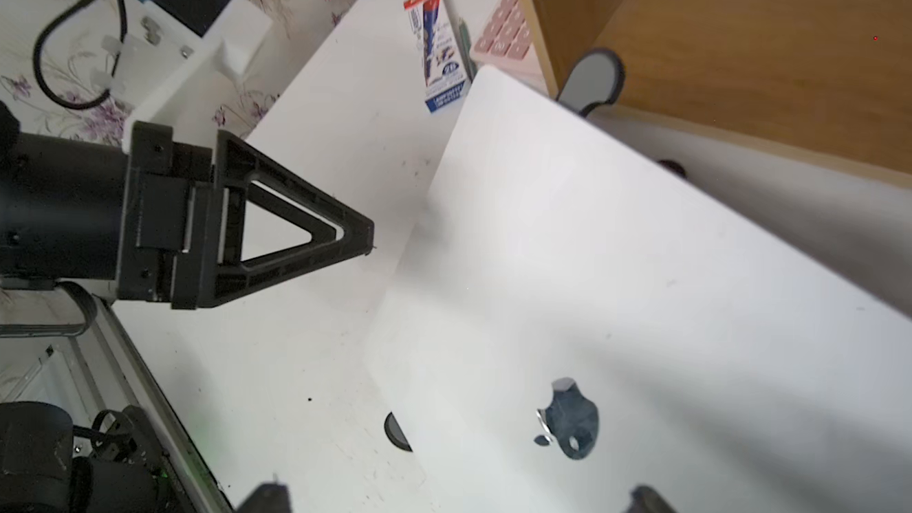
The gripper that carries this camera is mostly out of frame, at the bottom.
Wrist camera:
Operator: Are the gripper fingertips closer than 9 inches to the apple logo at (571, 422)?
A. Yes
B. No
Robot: A
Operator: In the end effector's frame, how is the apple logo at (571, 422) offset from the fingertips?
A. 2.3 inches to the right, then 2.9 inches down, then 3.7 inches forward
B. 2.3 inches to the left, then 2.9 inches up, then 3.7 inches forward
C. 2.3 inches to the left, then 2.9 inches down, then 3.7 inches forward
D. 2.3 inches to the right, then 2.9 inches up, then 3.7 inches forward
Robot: A
